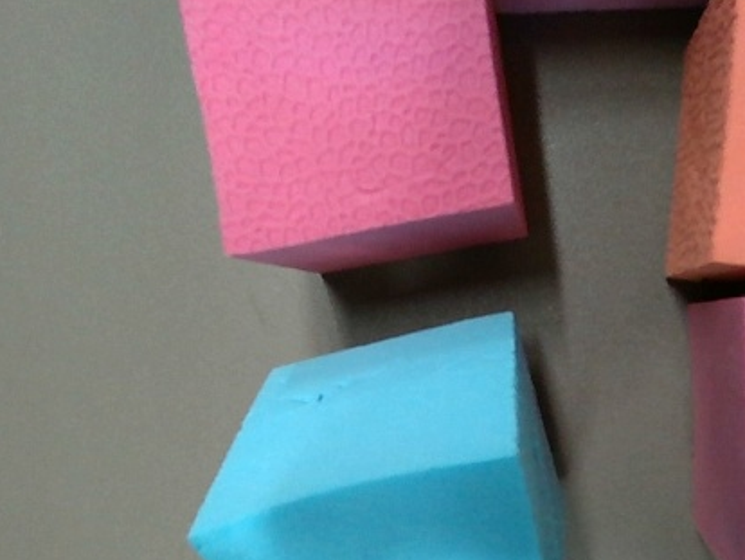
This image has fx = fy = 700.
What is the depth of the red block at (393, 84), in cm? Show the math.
True size ≈ 5.9 cm
Endpoints: (203, 119), (499, 65)
Size in pixels = √((499 − 203)² + (119 − 65)²) = 301 px
Distance = focal length × true size ÷ size in pixels = 700 × 5.9 ÷ 301 = 13.7 cm
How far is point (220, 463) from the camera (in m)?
0.21
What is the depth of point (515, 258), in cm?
19.1
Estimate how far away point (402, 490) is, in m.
0.12
